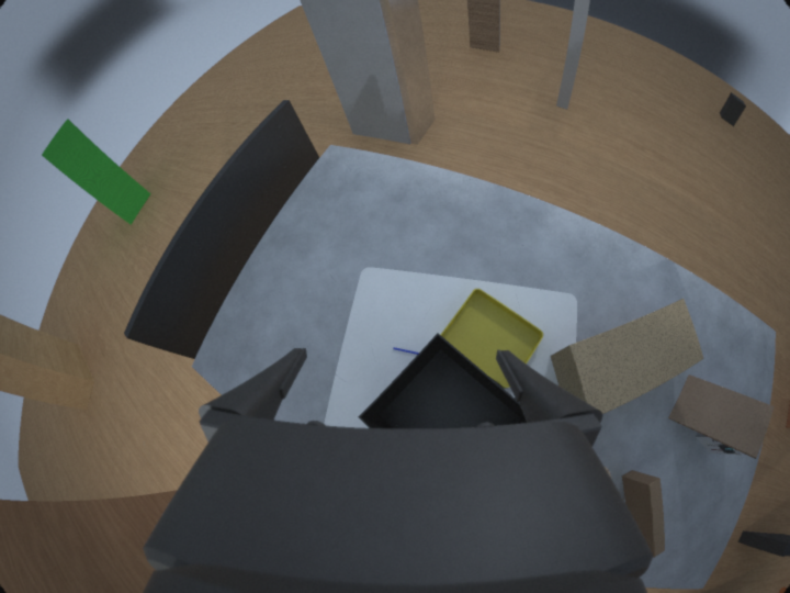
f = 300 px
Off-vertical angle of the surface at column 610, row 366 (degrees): 90 deg
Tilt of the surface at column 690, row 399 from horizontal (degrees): 46 deg
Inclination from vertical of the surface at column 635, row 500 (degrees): 0 deg
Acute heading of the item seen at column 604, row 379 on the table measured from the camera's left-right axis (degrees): 12 deg
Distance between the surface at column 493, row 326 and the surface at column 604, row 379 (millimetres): 167 millimetres
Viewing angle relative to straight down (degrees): 23 deg
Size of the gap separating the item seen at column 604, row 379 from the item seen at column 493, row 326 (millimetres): 24 millimetres
